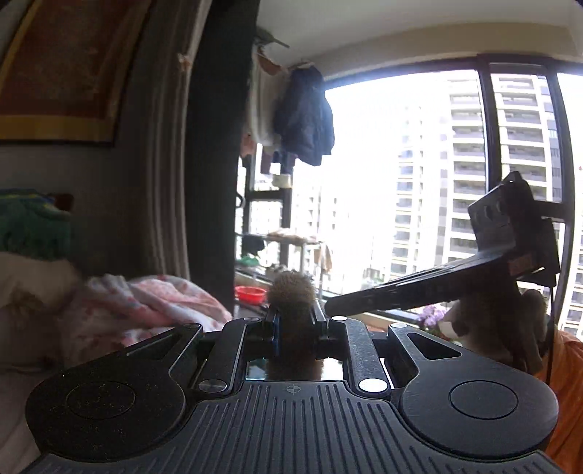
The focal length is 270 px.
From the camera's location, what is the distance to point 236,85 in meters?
1.091

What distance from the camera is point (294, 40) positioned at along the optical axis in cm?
218.5

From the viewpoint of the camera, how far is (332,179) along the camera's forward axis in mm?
2714

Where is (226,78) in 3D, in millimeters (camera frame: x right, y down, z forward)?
(-304, -728, 1048)

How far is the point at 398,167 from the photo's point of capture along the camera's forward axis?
2.366 meters

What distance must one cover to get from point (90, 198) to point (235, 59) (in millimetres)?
917

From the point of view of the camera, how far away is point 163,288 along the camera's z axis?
2.255 feet

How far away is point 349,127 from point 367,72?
633mm

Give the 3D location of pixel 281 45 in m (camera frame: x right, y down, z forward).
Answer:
(-0.116, -1.821, 2.075)

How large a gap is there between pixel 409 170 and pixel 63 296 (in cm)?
260.8

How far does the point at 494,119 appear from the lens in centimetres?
160.4

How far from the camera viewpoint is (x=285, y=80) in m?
1.904

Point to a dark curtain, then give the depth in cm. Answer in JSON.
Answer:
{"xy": [214, 157], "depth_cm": 102.6}

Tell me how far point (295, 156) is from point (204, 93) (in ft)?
4.058

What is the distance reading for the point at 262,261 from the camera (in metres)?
2.855

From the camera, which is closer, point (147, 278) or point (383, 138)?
point (147, 278)

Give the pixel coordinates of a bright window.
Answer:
(418,182)

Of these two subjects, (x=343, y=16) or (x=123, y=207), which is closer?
(x=123, y=207)

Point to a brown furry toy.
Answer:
(291, 290)

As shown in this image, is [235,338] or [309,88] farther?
[309,88]
